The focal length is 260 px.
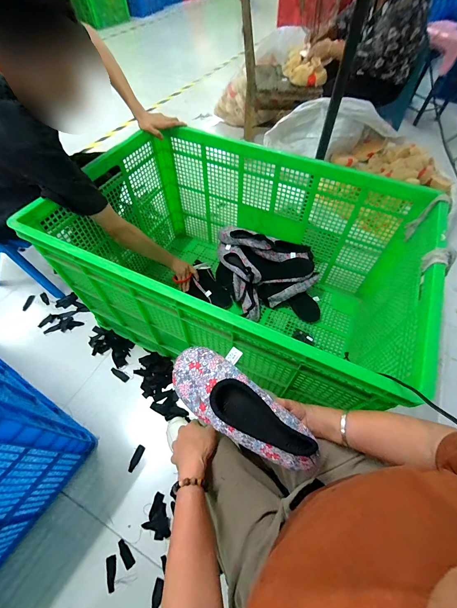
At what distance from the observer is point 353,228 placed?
99.2 cm

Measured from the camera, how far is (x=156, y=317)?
29.31 inches

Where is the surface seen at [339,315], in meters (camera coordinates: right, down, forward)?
(0.492, 0.053, 1.163)

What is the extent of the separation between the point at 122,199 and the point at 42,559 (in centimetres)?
116.8

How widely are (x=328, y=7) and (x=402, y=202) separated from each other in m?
1.624

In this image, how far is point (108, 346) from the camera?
107.0cm

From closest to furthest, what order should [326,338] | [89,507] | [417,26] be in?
[89,507] → [326,338] → [417,26]

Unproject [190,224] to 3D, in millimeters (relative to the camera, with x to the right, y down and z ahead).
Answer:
(-193, -412, 1374)

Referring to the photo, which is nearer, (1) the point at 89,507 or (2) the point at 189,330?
(2) the point at 189,330

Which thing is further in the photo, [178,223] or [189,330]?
[178,223]

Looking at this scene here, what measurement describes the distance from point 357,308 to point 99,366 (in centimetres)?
110.4

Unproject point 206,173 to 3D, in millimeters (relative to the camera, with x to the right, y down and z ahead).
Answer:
(-90, -543, 1112)

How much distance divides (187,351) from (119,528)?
2.239 feet

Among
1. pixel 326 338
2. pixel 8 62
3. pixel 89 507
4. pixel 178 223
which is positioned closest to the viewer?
pixel 8 62

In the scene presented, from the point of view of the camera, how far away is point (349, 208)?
0.940m

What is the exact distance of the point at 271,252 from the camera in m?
1.142

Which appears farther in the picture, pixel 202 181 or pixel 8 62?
pixel 202 181

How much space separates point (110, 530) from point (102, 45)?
1544 mm

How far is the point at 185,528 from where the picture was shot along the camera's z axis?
1.195 ft

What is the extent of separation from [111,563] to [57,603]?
0.491ft

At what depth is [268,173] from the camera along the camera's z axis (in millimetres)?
986

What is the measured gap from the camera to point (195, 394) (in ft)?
1.387

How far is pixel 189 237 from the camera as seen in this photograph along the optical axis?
56.63 inches
